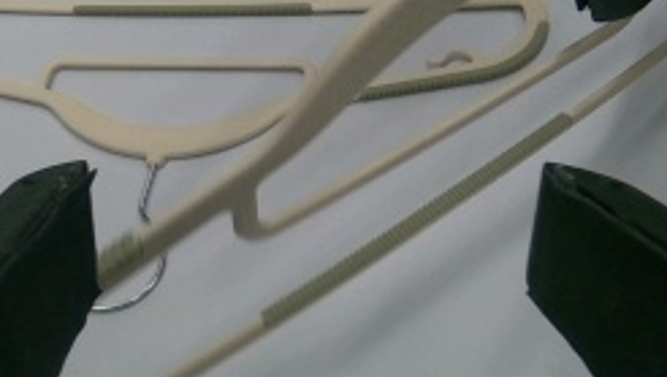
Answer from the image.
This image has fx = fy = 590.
Input: So how far away from us is the surface at (x=421, y=253) in this picture? A rough figure will do.
Output: approximately 26 centimeters
Input: From where this photo was taken, how far away is the surface at (x=1, y=123)? A rough figure will do.
Output: approximately 29 centimeters
Input: The surface at (x=242, y=109) and the surface at (x=1, y=123): distance? A rough figure will do.
Output: approximately 13 centimeters
